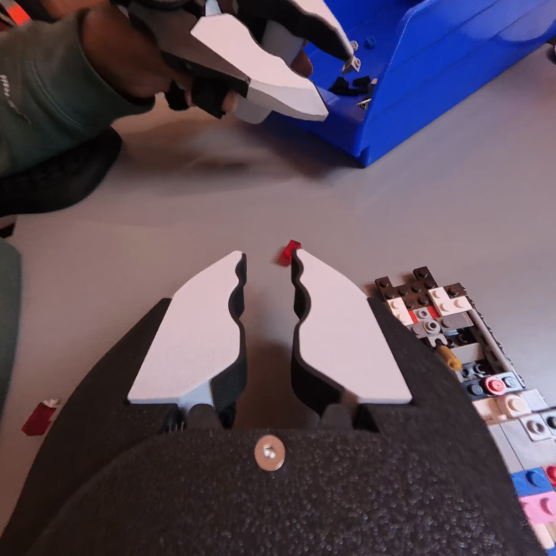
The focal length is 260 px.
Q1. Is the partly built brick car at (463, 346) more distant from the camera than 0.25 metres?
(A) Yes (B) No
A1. B

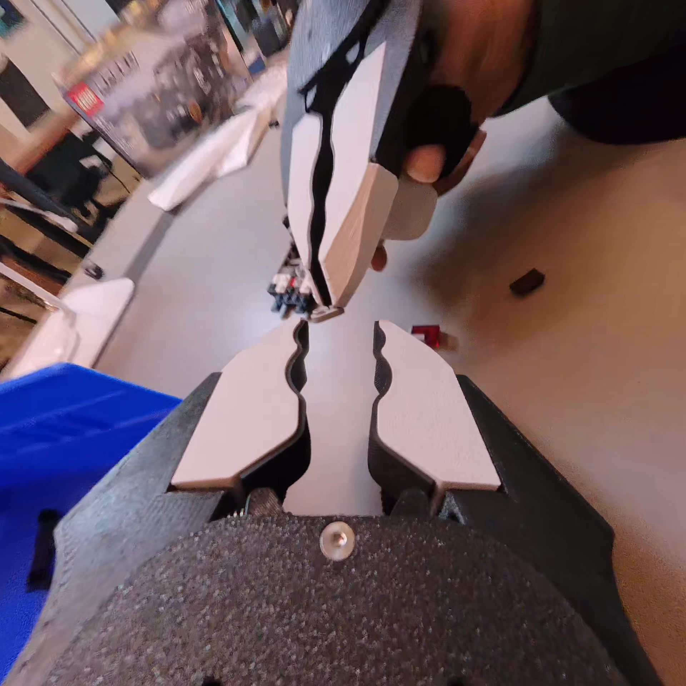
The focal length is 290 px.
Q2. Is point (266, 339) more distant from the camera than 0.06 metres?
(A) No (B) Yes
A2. B

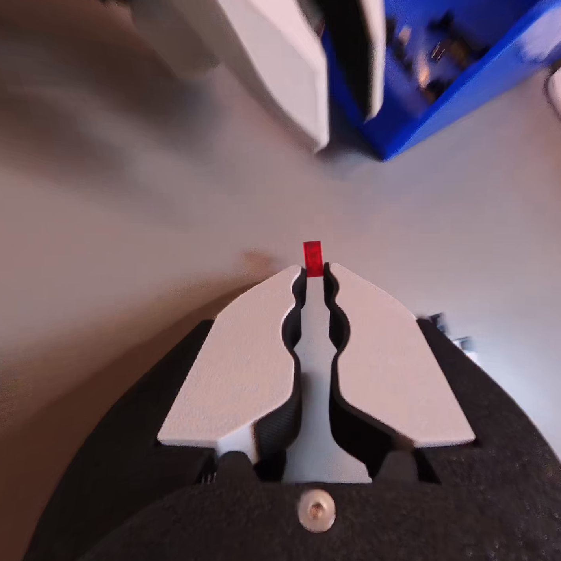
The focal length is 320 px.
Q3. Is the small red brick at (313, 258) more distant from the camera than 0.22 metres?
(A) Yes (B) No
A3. B

